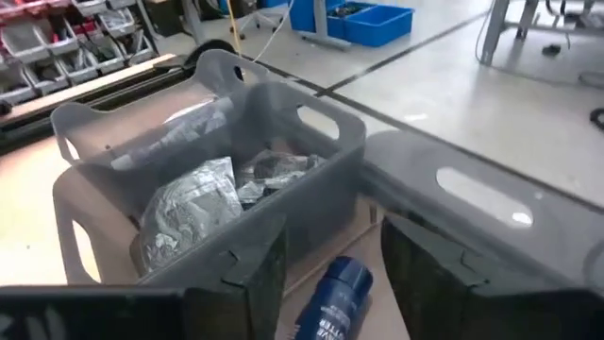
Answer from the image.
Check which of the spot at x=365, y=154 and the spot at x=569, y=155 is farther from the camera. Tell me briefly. The spot at x=569, y=155 is farther.
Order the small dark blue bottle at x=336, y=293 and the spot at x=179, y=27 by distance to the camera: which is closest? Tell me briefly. The closer one is the small dark blue bottle at x=336, y=293.
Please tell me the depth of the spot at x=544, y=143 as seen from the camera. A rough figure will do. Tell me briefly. Around 1.6 m.
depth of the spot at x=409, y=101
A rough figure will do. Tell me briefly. The spot at x=409, y=101 sits about 2.1 m away.
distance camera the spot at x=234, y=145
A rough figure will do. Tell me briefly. Roughly 0.3 m from the viewpoint.
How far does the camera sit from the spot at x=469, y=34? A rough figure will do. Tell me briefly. About 2.8 m from the camera.
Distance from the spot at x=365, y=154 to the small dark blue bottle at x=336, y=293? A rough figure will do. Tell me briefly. They're about 0.1 m apart.
